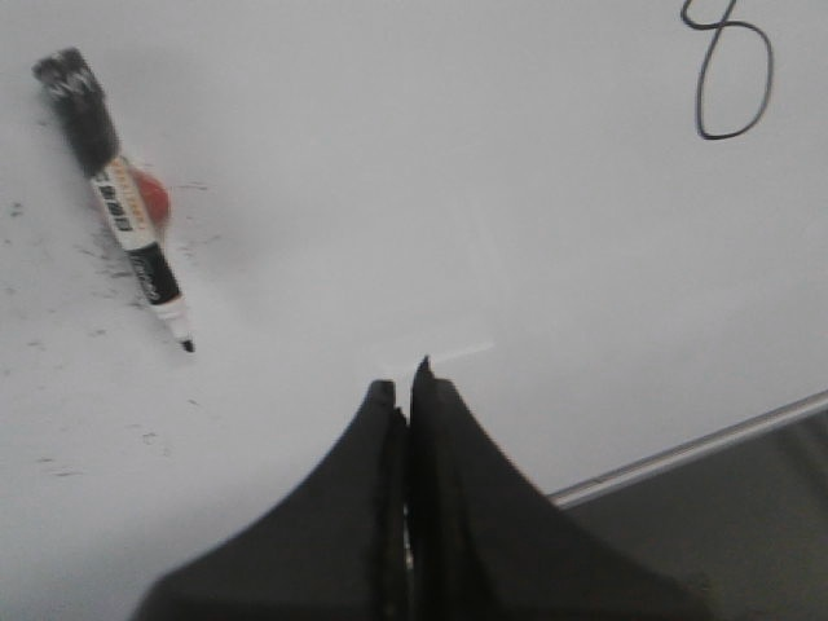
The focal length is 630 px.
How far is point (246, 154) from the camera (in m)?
0.30
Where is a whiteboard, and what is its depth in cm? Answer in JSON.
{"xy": [479, 184], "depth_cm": 33.9}
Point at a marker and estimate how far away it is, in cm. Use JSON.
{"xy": [75, 93], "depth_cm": 24.5}
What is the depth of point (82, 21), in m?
0.26
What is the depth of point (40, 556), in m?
0.36
